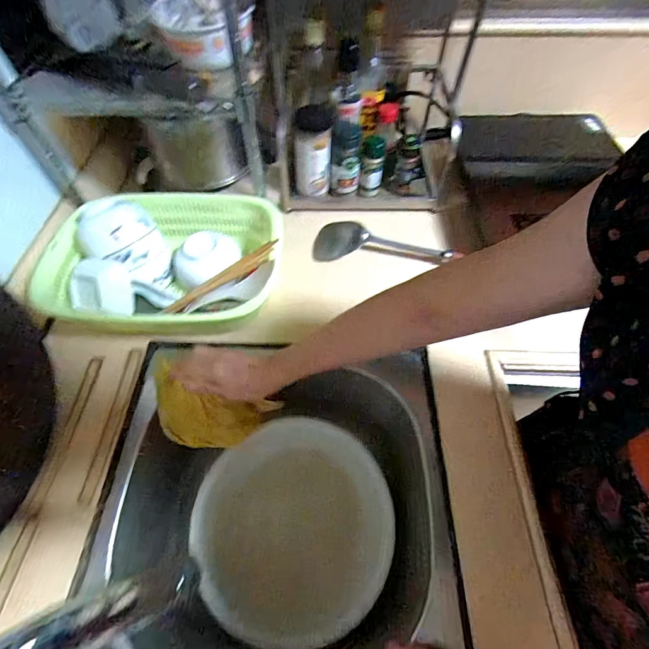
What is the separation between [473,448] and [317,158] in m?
0.526

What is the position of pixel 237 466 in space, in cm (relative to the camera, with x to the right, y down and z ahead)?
(-14.3, 23.2, 58.4)

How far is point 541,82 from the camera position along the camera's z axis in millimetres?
781

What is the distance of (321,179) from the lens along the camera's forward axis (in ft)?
2.157

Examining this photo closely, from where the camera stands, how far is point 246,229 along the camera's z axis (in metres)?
0.628

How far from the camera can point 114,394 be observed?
503 mm

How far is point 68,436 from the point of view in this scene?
1.502 ft

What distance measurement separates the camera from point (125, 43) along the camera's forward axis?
21.14 inches

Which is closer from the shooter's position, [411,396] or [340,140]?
[411,396]

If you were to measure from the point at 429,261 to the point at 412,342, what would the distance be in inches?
10.86

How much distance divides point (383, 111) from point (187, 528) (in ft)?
2.530

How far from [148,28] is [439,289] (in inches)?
23.63

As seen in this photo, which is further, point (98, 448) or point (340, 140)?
point (340, 140)

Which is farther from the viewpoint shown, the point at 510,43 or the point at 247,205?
the point at 510,43

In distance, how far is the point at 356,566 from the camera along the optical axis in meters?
0.521

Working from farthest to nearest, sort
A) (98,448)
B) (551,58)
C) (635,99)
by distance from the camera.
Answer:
(635,99) > (551,58) > (98,448)

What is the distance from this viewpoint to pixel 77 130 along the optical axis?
0.635 m

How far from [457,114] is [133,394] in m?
0.847

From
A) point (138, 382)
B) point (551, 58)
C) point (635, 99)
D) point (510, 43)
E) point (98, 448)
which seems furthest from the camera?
point (635, 99)

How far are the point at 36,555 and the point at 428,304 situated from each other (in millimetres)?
514

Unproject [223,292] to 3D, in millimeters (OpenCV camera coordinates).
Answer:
(-147, -47, 512)

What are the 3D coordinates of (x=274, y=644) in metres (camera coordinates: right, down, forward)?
(-0.063, 0.399, 0.450)

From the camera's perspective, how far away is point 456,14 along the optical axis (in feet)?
2.147
